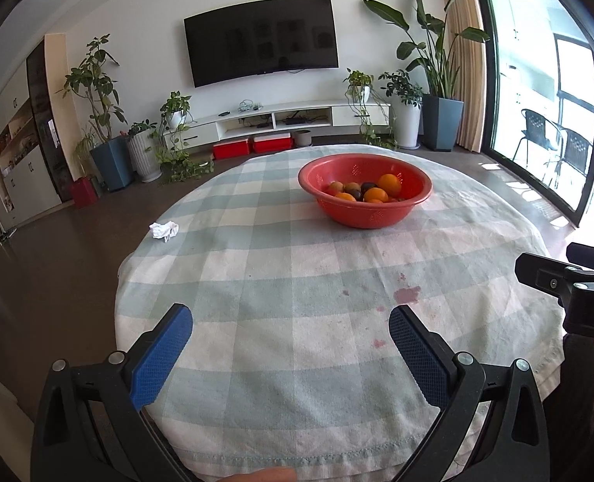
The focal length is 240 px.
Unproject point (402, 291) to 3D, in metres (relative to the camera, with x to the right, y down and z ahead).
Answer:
(0.110, 0.053, 0.229)

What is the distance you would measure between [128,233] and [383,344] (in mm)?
1672

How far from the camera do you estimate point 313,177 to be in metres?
0.364

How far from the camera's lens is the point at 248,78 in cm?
182.5

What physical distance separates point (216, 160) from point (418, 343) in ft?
7.585

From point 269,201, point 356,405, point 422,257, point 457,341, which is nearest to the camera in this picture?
point 356,405

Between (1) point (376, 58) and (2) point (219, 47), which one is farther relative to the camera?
(1) point (376, 58)

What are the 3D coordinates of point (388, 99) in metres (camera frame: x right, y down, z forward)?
(0.853, -1.305, 1.823)

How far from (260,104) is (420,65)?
66.59 inches

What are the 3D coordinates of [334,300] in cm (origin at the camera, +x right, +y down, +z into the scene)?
(3.8, 5.9, 23.1)

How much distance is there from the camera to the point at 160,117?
6.155 feet

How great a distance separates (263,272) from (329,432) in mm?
183

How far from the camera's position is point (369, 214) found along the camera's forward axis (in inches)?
10.93

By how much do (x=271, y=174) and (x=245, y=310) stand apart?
0.339m

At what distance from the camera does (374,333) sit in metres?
0.196

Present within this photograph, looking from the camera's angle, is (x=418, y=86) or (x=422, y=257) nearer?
(x=422, y=257)

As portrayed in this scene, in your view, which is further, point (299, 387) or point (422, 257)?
point (422, 257)

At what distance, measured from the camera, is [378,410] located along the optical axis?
0.454ft

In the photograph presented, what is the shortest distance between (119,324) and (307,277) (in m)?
0.227

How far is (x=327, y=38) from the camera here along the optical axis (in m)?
1.566

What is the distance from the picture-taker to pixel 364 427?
0.129m

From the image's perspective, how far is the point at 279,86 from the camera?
6.249 feet

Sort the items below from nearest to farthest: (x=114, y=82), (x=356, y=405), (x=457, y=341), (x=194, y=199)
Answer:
(x=356, y=405), (x=457, y=341), (x=194, y=199), (x=114, y=82)
